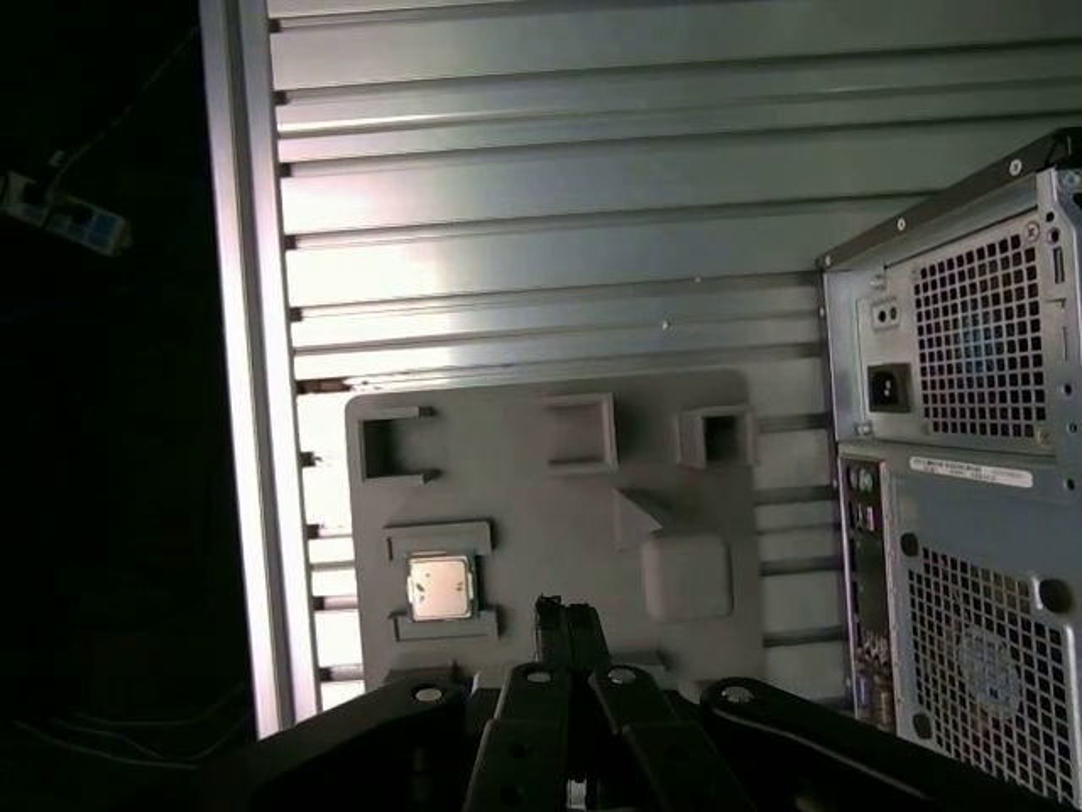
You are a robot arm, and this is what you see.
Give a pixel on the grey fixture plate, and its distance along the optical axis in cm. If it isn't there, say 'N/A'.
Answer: (541, 491), 36.2 cm
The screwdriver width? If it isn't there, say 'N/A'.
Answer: N/A
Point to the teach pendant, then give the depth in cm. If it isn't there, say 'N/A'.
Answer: N/A
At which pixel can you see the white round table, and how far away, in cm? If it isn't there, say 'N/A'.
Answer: N/A
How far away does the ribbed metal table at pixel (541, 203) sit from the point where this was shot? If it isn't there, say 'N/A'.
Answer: approx. 36.7 cm
